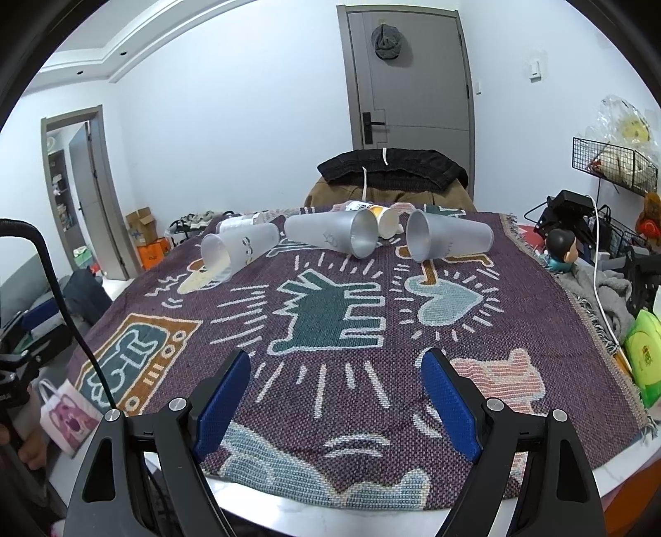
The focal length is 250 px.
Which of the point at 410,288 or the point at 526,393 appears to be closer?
the point at 526,393

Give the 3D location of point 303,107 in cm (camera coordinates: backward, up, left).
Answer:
(-148.3, 125.4, 21.6)

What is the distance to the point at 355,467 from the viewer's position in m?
0.155

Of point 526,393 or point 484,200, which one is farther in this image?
point 484,200

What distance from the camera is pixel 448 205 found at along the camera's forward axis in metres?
0.649

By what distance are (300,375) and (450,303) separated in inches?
8.17

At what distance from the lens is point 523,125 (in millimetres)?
781

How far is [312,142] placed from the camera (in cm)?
162.7

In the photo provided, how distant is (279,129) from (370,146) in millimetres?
679

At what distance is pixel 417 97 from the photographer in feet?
4.376

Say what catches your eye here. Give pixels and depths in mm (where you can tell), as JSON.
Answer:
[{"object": "black garment", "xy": [393, 169], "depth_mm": 747}, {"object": "patterned purple cloth", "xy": [330, 364], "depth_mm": 249}, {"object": "figurine", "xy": [562, 247]}]

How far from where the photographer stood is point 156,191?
1.947 meters

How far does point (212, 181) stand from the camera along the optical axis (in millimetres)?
1859

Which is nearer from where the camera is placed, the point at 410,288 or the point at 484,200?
the point at 410,288

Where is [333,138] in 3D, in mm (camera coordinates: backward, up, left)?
(-1595, 1028, 8)

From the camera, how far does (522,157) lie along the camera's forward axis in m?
0.877

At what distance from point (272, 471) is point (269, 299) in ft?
0.796

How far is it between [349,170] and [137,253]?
269.4 centimetres
